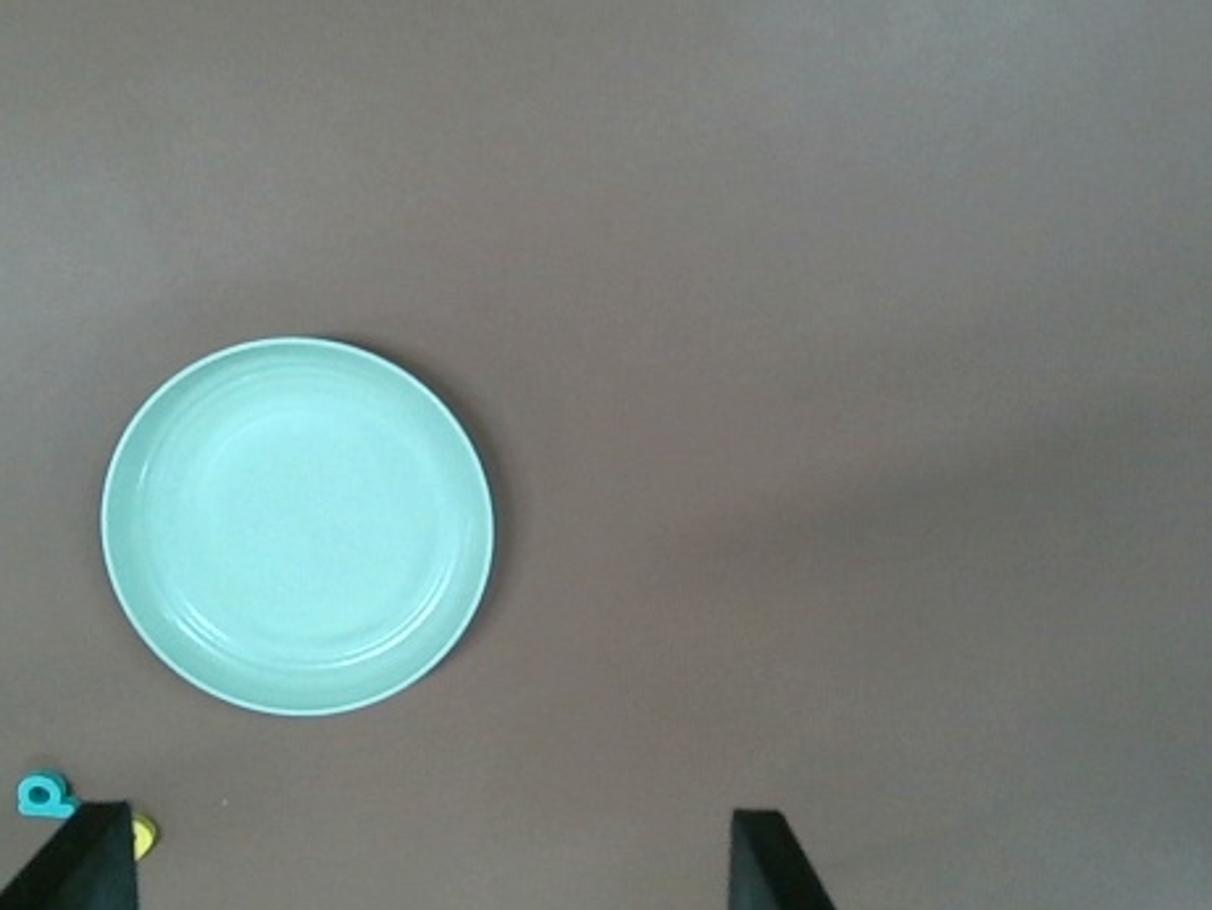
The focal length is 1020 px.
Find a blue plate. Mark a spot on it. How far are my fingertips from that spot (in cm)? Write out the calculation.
Where the fingertips would meet: pixel (441, 832), depth ≈ 16.4 cm
Blue plate: pixel (295, 516), depth ≈ 53.9 cm
Forward = object depth − fingertip depth = 53.9 − 16.4 = 37.5 cm
Right of the fingertips ≈ -10.2 cm
Down from the fingertips ≈ -3.1 cm
Straight-line distance = √(forward² + right² + down²) = √(37.5² + (-10.2)² + (-3.1)²) = 39.0 cm
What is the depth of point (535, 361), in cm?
52.9
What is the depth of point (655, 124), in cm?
50.8
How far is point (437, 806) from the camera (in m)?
0.58
